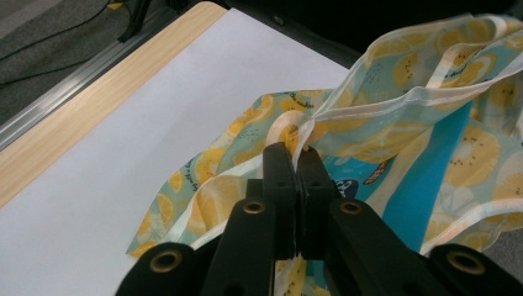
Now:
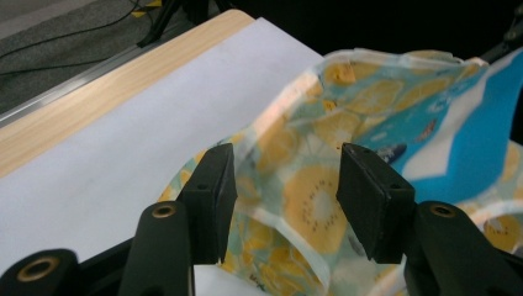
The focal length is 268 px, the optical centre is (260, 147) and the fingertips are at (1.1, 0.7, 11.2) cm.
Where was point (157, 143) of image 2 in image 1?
[137, 164]
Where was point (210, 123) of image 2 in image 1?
[188, 136]
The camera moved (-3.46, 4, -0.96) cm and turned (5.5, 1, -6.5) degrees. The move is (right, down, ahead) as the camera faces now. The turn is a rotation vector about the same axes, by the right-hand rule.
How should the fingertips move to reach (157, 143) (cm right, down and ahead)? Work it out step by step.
Same point in image 1: (137, 164)
Lens distortion: small
With the camera's turn undone = (137, 164) rotated by (-5.5, -1, 6.5) degrees = (128, 176)
Shift in y = 176 - 143 = 33 px
Pixels from centre = 176 - 147 = 29 px
Depth = (focal length × move down - pixels from centre × move ahead) / shift = (268 × 4 - 29 × (-0.96)) / 33 = (1072 - (-27.84)) / 33 = 1099.84 / 33 = 33.3 cm
Right of the camera = (x - centre x) × depth / focal length = (157 - 260) × 33.3 / 268 = -12.8 cm
Down from the camera = (y - centre y) × depth / focal length = (143 - 147) × 33.3 / 268 = -0.5 cm
Offset = (right, down, depth) - fingertips = (-12.8, -0.5, 33.3) - (1.1, 0.7, 11.2) = (-13.9, -1.2, 22.1) cm
Between the fingers? no
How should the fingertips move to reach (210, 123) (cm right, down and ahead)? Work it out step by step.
Same point in image 1: (188, 136)
Lens distortion: small
With the camera's turn undone = (188, 136) rotated by (-5.5, -1, 6.5) degrees = (183, 153)
Shift in y = 153 - 123 = 30 px
Pixels from centre = 153 - 147 = 6 px
Depth = (focal length × move down - pixels from centre × move ahead) / shift = (268 × 4 - 6 × (-0.96)) / 30 = (1072 - (-5.76)) / 30 = 1077.76 / 30 = 35.9 cm
Right of the camera = (x - centre x) × depth / focal length = (210 - 260) × 35.9 / 268 = -6.7 cm
Down from the camera = (y - centre y) × depth / focal length = (123 - 147) × 35.9 / 268 = -3.2 cm
Offset = (right, down, depth) - fingertips = (-6.7, -3.2, 35.9) - (1.1, 0.7, 11.2) = (-7.8, -3.9, 24.7) cm
Between the fingers? no
